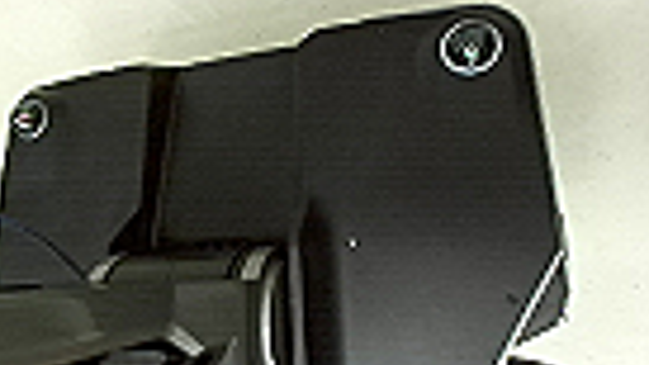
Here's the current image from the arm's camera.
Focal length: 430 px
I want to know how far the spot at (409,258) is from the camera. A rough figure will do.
Roughly 40 cm.
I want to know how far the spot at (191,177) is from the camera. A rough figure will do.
Roughly 50 cm.
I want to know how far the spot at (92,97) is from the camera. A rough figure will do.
Roughly 53 cm.
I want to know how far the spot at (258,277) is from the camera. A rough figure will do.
Roughly 34 cm.
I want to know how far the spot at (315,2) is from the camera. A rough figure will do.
Roughly 77 cm.
